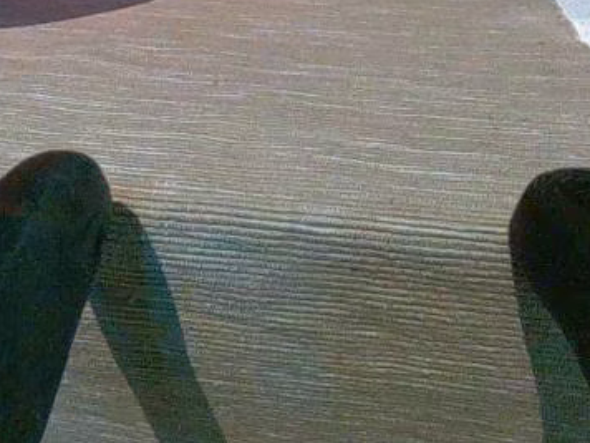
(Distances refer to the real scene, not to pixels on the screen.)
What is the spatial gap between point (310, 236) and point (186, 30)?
3.89 inches

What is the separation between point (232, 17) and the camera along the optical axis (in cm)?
19.3

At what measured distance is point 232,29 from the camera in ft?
0.606

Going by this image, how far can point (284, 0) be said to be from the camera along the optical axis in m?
0.207

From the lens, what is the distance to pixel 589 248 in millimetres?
85

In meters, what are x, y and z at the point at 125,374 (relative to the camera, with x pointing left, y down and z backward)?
(0.033, 0.029, -0.133)

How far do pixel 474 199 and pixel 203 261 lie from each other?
0.153 ft

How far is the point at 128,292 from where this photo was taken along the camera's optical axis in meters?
0.119

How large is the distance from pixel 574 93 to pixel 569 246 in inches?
2.86

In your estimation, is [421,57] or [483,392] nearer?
[483,392]

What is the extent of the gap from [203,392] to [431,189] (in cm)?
5.8

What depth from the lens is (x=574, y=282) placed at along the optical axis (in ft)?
0.293

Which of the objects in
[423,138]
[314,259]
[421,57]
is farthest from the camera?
[421,57]

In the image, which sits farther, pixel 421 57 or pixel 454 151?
pixel 421 57

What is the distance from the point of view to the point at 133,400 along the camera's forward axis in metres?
0.138

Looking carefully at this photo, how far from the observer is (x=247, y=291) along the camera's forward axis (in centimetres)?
11.5

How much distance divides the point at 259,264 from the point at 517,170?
5.0 cm

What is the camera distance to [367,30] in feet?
0.600

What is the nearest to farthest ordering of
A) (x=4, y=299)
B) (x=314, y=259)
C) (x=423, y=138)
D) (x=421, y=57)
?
(x=4, y=299) < (x=314, y=259) < (x=423, y=138) < (x=421, y=57)

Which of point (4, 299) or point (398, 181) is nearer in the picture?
point (4, 299)

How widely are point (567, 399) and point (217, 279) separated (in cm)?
6.2

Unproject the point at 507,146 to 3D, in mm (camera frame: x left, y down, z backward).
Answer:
(-40, -14, -129)

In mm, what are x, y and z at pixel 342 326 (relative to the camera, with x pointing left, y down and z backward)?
(-8, 17, -116)
